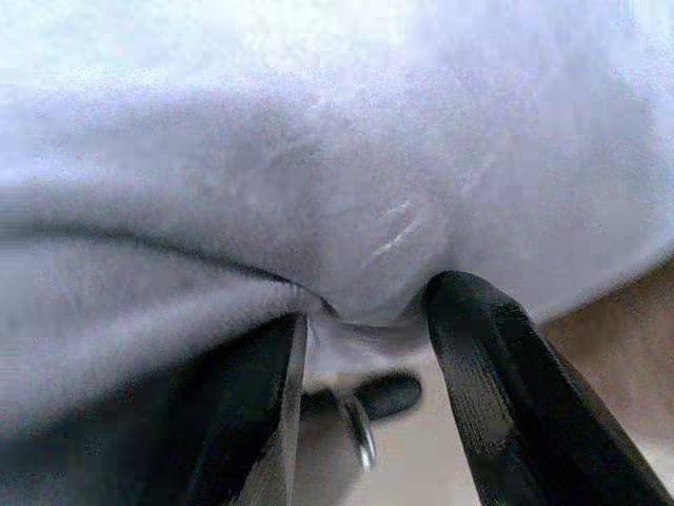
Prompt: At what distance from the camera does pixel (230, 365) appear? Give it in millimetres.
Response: Close to 64 millimetres.

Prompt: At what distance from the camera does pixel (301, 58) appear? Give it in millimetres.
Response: Close to 69 millimetres.

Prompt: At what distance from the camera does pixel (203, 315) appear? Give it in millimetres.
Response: Close to 64 millimetres.

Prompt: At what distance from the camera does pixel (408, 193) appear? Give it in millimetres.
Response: Close to 79 millimetres.

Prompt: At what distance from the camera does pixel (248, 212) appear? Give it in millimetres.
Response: Close to 66 millimetres.

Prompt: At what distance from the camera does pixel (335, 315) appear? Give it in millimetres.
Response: Close to 87 millimetres.

